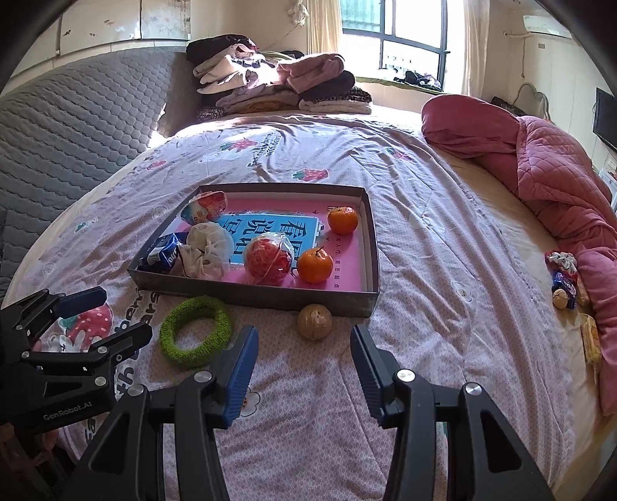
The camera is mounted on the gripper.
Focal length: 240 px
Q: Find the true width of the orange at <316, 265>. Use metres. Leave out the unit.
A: 0.038
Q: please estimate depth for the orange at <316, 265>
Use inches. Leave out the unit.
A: 9.5
